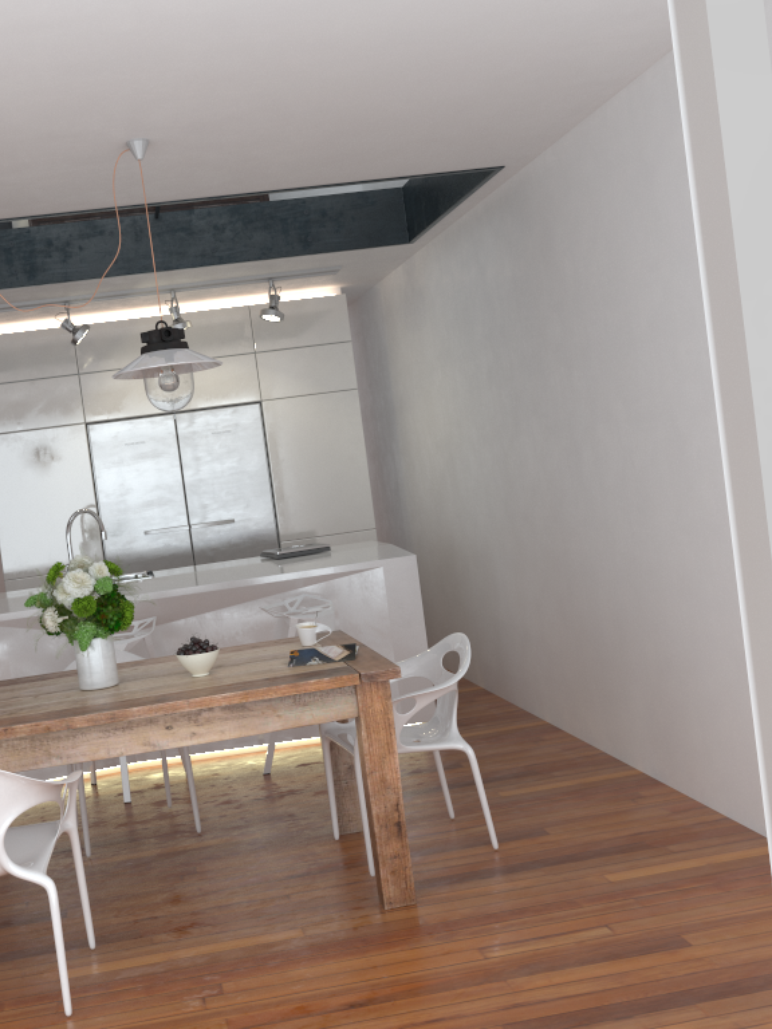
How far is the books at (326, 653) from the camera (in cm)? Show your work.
Edges: (288, 658), (356, 649)
Real size ≈ 22.7 cm
Size in pixels = √((356 − 288)² + (658 − 649)²) = 69 px
Focal length ≈ 1190 px
Depth = focal length × real size / size in pixels = 1190 × 22.7 / 69 = 391.5 cm
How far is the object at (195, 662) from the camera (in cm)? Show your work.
Edges: (177, 660), (219, 653)
Real size ≈ 13.8 cm
Size in pixels = √((219 − 177)² + (660 − 653)²) = 43 px
Depth = focal length × real size / size in pixels = 1190 × 13.8 / 43 = 381.9 cm
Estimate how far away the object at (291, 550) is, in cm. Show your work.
Edges: (260, 556), (330, 545)
Real size ≈ 37.8 cm
Size in pixels = √((330 − 260)² + (556 − 545)²) = 71 px
Depth = focal length × real size / size in pixels = 1190 × 37.8 / 71 = 633.5 cm
